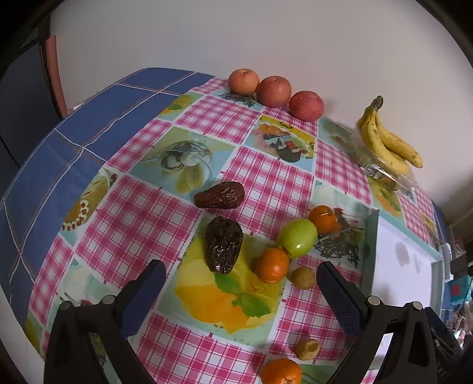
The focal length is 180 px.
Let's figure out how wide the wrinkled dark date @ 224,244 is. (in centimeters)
About 3.5 centimeters across.
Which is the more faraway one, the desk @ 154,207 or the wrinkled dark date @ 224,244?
The desk is the farther one.
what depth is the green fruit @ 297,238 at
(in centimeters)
It's roughly 17.2 centimeters from the lens.
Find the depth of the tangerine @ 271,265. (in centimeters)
Estimated at 15.7 centimeters.
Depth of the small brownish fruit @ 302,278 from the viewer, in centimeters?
About 16.6 centimeters.
